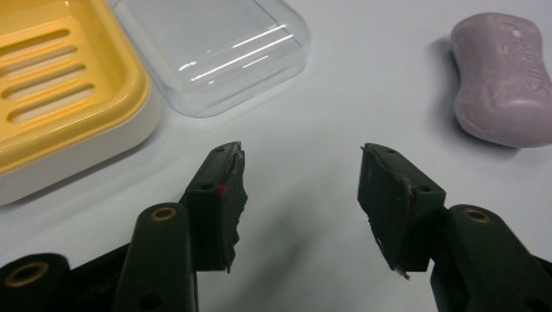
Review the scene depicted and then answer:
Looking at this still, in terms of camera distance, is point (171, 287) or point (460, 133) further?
point (460, 133)

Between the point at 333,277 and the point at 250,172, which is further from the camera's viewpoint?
the point at 250,172

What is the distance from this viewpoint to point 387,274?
123 millimetres

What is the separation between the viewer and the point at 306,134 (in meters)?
0.156

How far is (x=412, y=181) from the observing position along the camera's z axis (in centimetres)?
7.5

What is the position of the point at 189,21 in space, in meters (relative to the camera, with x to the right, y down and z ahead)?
(-0.060, -0.094, 0.196)

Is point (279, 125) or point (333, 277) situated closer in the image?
point (333, 277)

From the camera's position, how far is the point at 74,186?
13.5 cm

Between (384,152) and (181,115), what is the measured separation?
0.367ft

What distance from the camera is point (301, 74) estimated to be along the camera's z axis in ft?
0.582

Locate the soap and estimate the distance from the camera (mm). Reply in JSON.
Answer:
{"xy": [500, 78], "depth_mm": 142}

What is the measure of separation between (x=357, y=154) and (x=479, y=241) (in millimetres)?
94

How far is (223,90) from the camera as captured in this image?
6.59 inches

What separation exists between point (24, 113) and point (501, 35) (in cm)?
26.1

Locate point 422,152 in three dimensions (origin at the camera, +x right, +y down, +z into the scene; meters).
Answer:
(0.080, -0.002, 0.154)

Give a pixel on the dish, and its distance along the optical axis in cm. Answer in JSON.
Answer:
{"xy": [59, 83], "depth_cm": 15.1}

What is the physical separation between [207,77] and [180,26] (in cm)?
5.2

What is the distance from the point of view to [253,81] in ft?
0.565

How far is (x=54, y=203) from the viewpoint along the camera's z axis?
0.130 m
